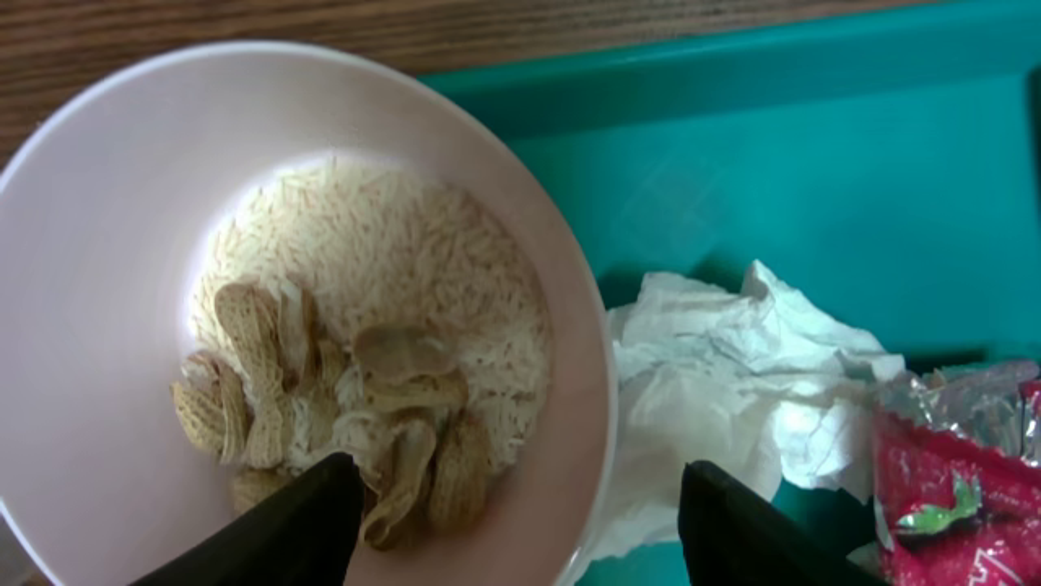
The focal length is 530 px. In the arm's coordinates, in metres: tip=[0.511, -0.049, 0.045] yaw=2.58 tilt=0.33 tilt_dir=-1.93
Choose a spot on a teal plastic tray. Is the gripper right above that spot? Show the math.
Teal plastic tray: pixel (815, 147)
Where the gripper would land: (527, 418)
Gap right in the image: about 0.066 m
Gap up in the image: about 0.065 m
Image right, in the arm's axes = (cos(yaw), sin(yaw)) = (cos(2.58), sin(2.58)) = (-0.846, 0.533)
Image up, in the arm's axes = (-sin(yaw), cos(yaw)) = (-0.533, -0.846)
Move = gap right * image right + gap up * image up = 0.066 * (-0.846, 0.533) + 0.065 * (-0.533, -0.846) = (-0.090, -0.020) m
New position = tip + move = (0.511, -0.049) + (-0.090, -0.020) = (0.421, -0.069) m
Length of the move = sqrt((-0.090)^2 + (-0.020)^2) = 0.092 m
Lined up (within 0.02 m)? 0.092 >= 0.02, so no
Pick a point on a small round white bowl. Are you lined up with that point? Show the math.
Small round white bowl: pixel (127, 173)
Where the gripper would land: (527, 418)
Gap right in the image: about -0.077 m
Gap up in the image: about 0.055 m
Image right, in the arm's axes = (cos(yaw), sin(yaw)) = (cos(2.58), sin(2.58)) = (-0.846, 0.533)
Image up, in the arm's axes = (-sin(yaw), cos(yaw)) = (-0.533, -0.846)
Move = gap right * image right + gap up * image up = -0.077 * (-0.846, 0.533) + 0.055 * (-0.533, -0.846) = (0.036, -0.088) m
New position = tip + move = (0.511, -0.049) + (0.036, -0.088) = (0.547, -0.137) m
Length of the move = sqrt(0.036^2 + (-0.088)^2) = 0.095 m
Lined up (within 0.02 m)? 0.095 >= 0.02, so no
